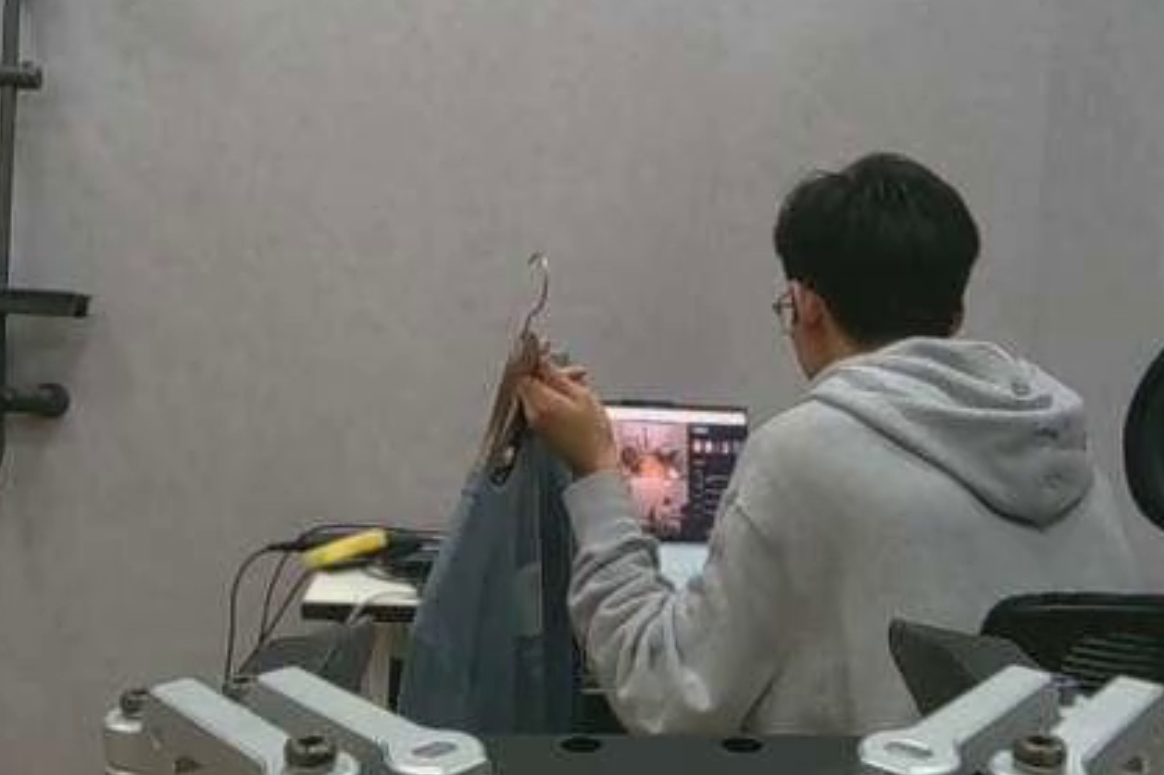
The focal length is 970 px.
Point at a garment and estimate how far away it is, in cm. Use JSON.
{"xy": [932, 487], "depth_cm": 81.4}
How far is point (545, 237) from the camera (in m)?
1.738
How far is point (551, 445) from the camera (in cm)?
102.8
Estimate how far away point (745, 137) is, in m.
1.803
